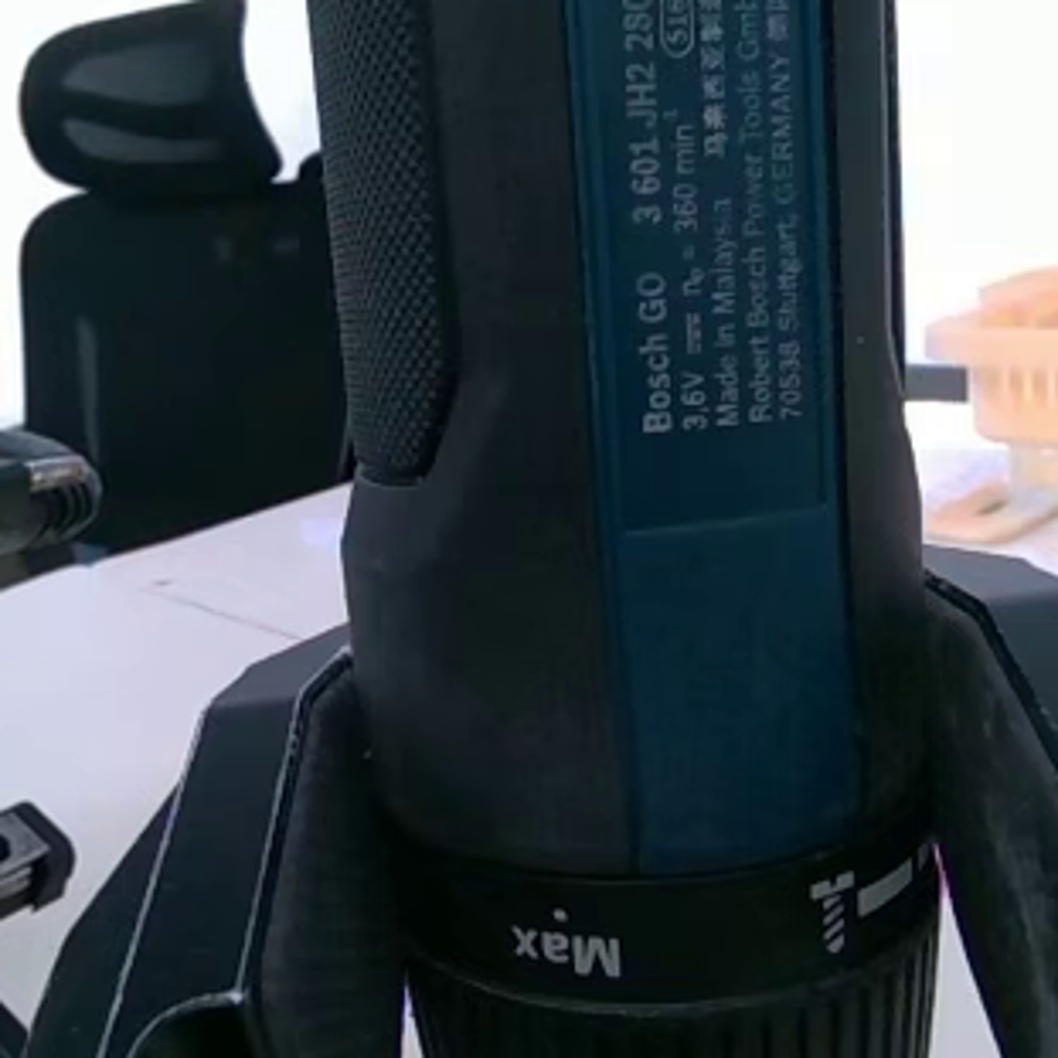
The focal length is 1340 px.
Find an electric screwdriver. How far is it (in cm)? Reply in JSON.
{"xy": [603, 59], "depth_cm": 6.5}
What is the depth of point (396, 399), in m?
0.074
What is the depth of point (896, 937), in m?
0.084
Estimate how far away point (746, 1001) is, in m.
0.079
